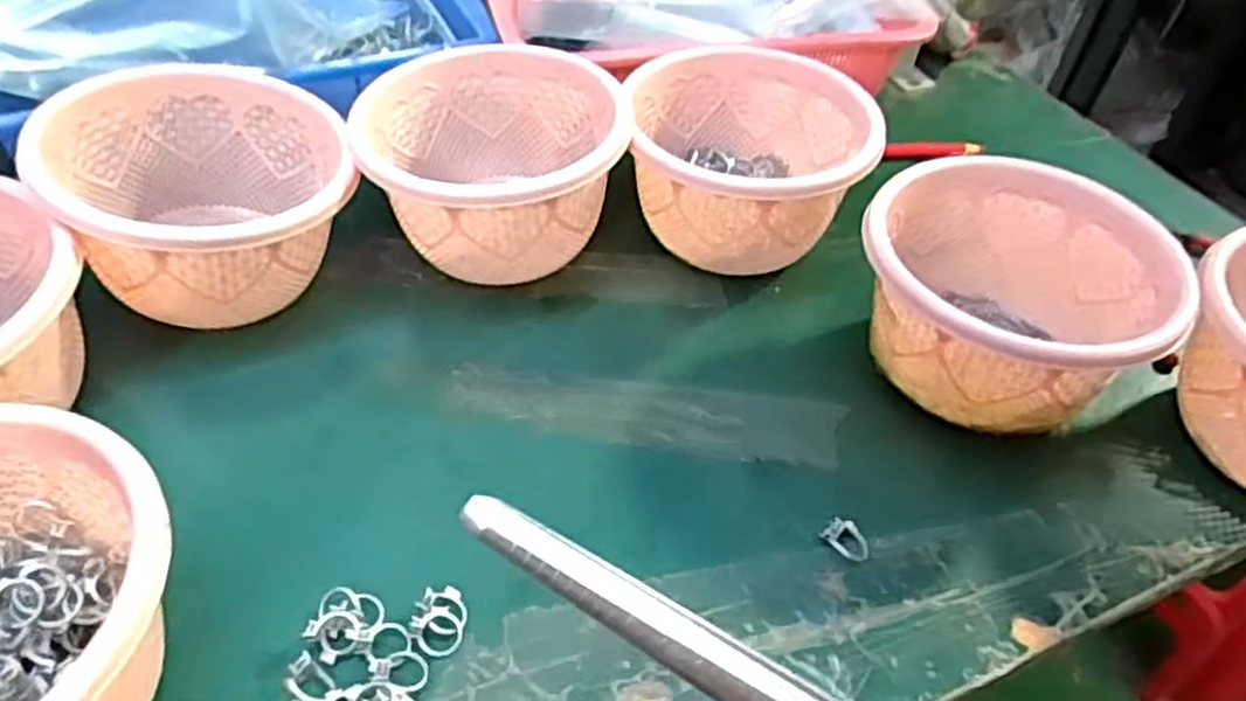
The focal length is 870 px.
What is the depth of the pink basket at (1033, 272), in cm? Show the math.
Opposite edges: (872, 293), (1200, 293)
True size ≈ 16.8 cm
Apparent size = 1200 − 872 = 328 px
Depth = focal length × true size ÷ apparent size = 870 × 16.8 ÷ 328 = 44.6 cm
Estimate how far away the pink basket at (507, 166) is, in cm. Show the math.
Opposite edges: (347, 135), (631, 135)
True size ≈ 16.2 cm
Apparent size = 631 − 347 = 284 px
Depth = focal length × true size ÷ apparent size = 870 × 16.2 ÷ 284 = 49.6 cm
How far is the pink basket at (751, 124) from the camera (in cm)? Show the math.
Opposite edges: (629, 147), (885, 147)
True size ≈ 15.5 cm
Apparent size = 885 − 629 = 256 px
Depth = focal length × true size ÷ apparent size = 870 × 15.5 ÷ 256 = 52.7 cm
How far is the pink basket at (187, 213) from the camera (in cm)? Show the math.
Opposite edges: (17, 175), (360, 175)
True size ≈ 18.1 cm
Apparent size = 360 − 17 = 343 px
Depth = focal length × true size ÷ apparent size = 870 × 18.1 ÷ 343 = 45.9 cm
